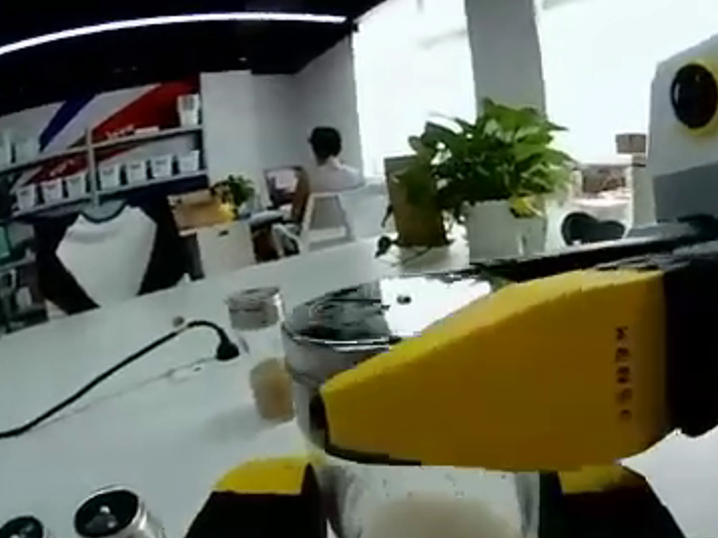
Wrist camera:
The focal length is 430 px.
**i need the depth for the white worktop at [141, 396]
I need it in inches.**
16.6 in

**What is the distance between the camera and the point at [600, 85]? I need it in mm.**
1970 mm

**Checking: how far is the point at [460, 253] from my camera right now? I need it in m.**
0.919 m

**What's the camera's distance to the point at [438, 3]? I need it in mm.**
2657 mm

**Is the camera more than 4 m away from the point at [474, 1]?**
No

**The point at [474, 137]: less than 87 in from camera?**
Yes

